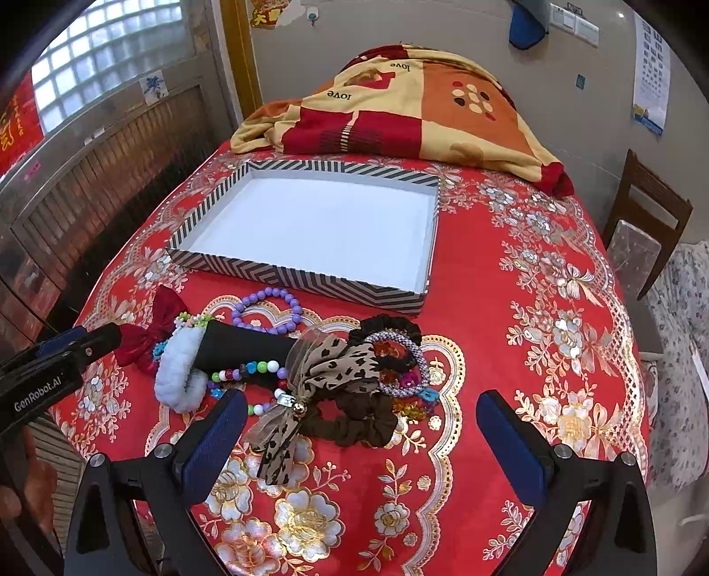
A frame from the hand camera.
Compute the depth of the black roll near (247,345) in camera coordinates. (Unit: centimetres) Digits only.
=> 22.0
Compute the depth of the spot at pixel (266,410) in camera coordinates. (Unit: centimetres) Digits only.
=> 20.3
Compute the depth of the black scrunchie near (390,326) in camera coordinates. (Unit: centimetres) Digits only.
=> 25.0
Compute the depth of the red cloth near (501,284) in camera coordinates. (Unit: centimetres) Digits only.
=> 28.6
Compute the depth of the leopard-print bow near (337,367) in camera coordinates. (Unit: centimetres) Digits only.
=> 18.6
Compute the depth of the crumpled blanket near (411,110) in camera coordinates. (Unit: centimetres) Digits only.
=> 43.2
